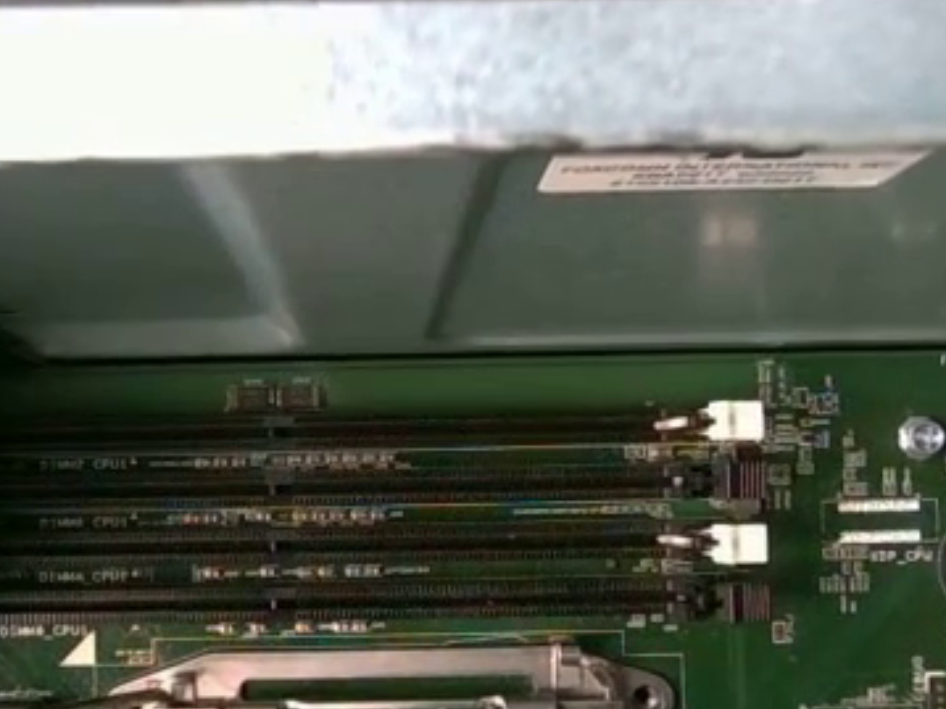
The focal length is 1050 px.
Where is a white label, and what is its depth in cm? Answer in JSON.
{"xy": [736, 175], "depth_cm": 8.9}
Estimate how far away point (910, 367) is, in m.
0.19
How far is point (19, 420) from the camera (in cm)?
19.2
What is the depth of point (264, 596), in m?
0.19
